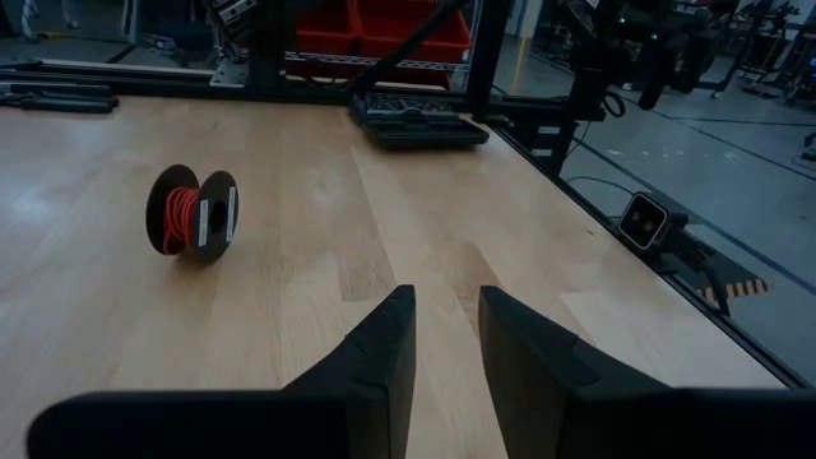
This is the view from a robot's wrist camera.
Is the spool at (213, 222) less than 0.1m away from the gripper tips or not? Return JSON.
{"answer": false}
